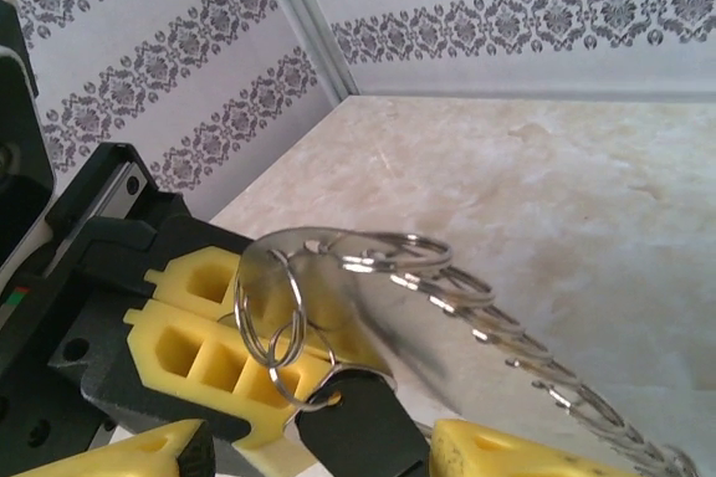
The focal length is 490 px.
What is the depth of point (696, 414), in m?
0.263
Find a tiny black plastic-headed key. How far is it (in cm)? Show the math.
Pixel: (363, 437)
Endpoints: (334, 475), (404, 410)
Span in the image = √((404 − 334)² + (475 − 410)²) = 96 px
Physical span ≈ 2.1 cm
Distance = focal length × physical span ÷ span in the image = 490 × 2.1 ÷ 96 = 10.7 cm
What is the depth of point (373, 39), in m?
0.723
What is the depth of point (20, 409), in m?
0.112
